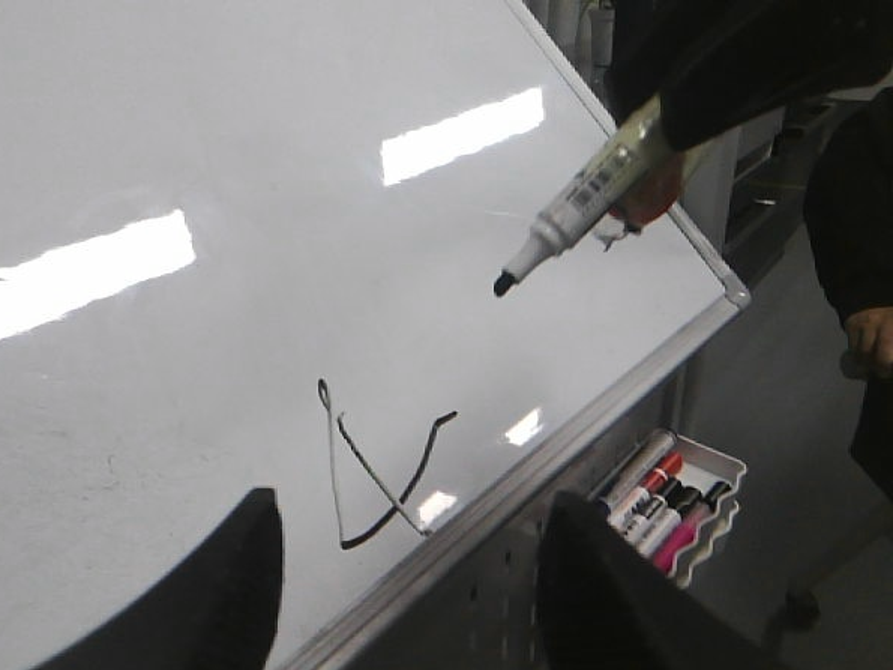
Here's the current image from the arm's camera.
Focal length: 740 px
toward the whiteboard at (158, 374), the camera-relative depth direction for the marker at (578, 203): farther
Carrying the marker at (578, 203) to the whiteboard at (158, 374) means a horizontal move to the left in the frame.
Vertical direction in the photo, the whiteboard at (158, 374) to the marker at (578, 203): up.
